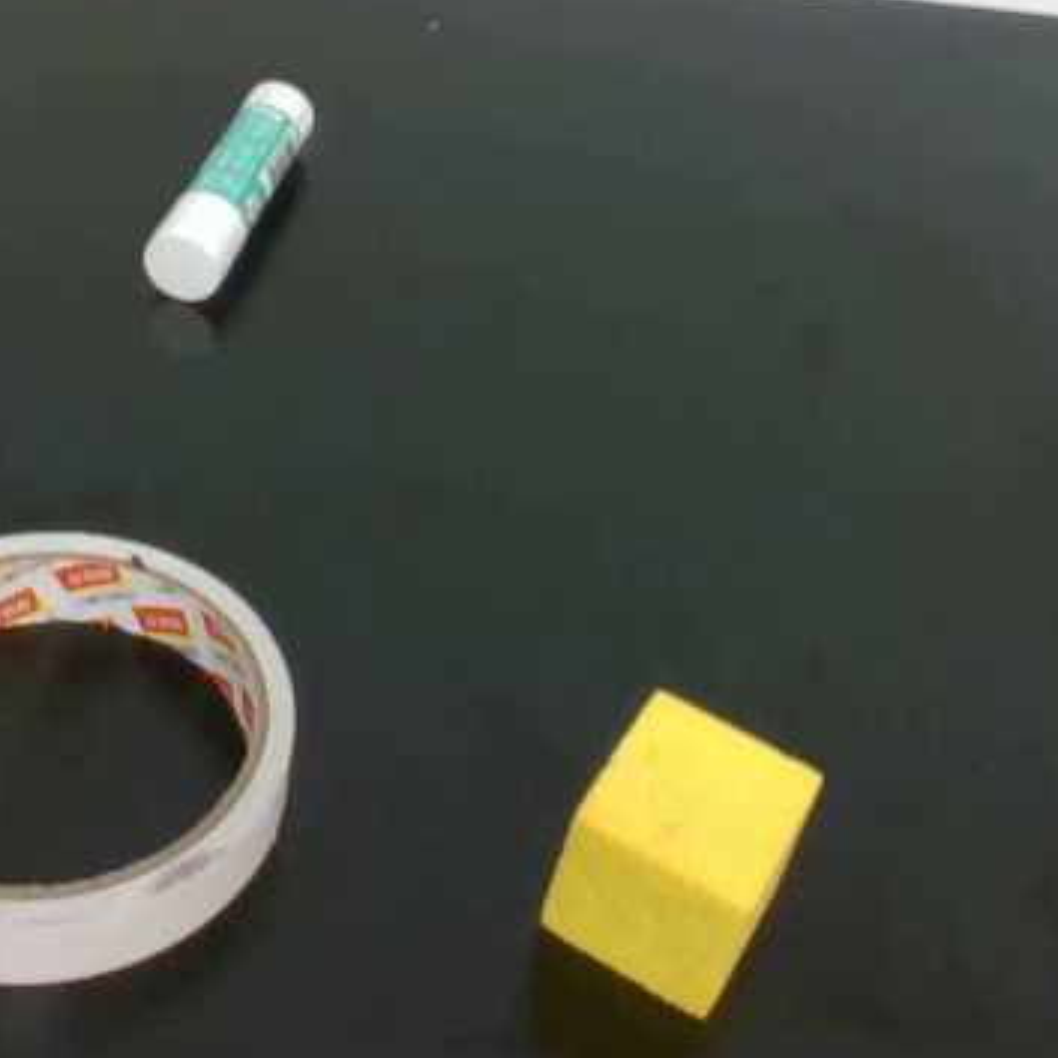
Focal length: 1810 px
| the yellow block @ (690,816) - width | 35 mm |
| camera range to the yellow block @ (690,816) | 311 mm |
